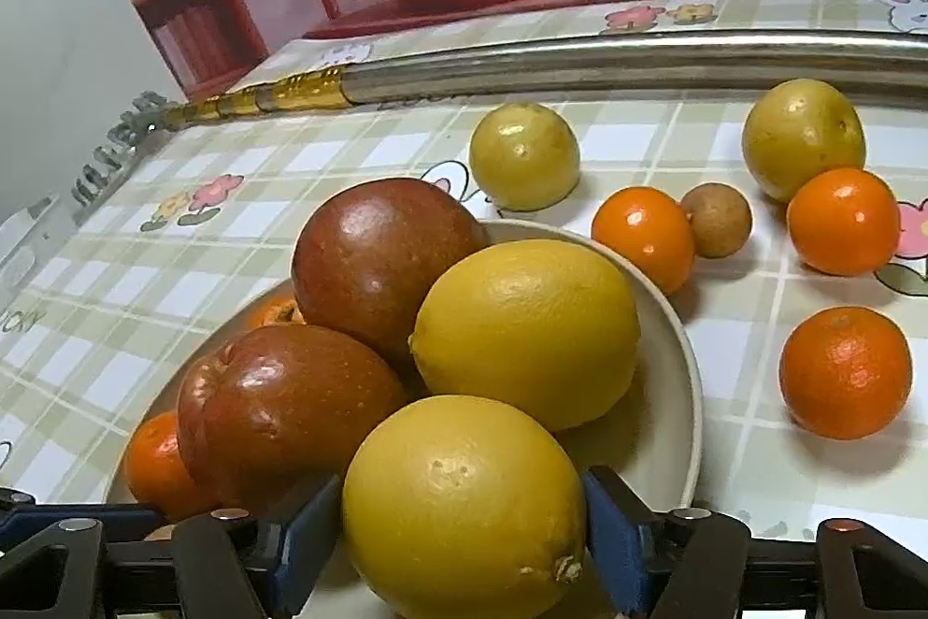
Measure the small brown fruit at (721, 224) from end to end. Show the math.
Physical size ~ 2.8 cm
Endpoints: (707, 182), (733, 256)
Apparent size = sqrt((733 - 707)**2 + (256 - 182)**2) = 78 px
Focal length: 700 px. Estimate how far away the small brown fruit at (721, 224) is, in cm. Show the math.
Depth = focal length * physical size / apparent size = 700 * 2.8 / 78 = 25.1 cm
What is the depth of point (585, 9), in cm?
49.7
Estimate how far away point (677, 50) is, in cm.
33.8
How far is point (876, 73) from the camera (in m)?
0.28
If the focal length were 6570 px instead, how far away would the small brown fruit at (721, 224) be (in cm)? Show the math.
Depth = focal length * physical size / apparent size = 6570 * 2.8 / 78 = 235.8 cm
